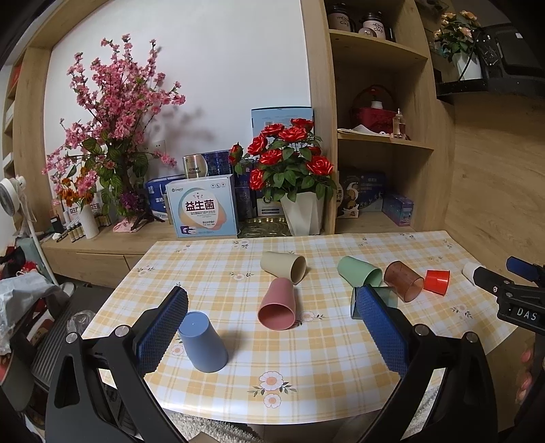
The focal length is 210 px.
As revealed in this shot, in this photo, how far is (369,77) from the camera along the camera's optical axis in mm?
728

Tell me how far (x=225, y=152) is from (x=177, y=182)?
22.8cm

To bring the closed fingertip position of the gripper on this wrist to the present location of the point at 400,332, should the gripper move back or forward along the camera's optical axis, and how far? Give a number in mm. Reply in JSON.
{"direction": "back", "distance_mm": 66}

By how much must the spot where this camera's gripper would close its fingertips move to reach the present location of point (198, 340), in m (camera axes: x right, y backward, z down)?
(-0.105, -0.127, 0.130)

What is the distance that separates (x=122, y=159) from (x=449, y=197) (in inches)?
60.13

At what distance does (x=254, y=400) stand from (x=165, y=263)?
50.9 cm

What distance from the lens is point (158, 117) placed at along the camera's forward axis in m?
0.90

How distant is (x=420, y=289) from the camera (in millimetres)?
392

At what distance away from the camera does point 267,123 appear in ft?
2.73

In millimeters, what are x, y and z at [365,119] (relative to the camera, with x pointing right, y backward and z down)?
(398, -740, -454)

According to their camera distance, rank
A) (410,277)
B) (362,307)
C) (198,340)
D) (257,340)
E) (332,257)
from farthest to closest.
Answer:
(332,257) > (410,277) > (257,340) > (198,340) > (362,307)

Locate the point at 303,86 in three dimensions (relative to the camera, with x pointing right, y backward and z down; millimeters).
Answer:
(152, -816, -653)

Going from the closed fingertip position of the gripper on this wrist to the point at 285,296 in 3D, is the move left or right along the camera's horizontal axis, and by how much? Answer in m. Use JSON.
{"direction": "right", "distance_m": 0.028}

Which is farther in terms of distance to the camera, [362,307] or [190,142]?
[190,142]

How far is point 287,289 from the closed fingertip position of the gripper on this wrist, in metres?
0.30

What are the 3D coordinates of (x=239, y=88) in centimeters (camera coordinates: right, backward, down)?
(-15.1, -83.4, -65.6)

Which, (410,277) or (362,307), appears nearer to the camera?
(362,307)

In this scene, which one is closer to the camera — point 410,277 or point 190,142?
point 410,277

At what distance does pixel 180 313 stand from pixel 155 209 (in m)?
1.08

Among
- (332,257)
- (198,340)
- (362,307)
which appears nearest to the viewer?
(362,307)

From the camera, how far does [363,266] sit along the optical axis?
0.44m

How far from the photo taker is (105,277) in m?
0.83

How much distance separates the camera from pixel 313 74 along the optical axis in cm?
70.0

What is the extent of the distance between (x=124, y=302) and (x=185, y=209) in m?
0.45

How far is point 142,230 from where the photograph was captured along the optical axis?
37.06 inches

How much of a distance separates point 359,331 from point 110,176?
4.063 feet

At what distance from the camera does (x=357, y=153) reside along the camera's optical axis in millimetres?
927
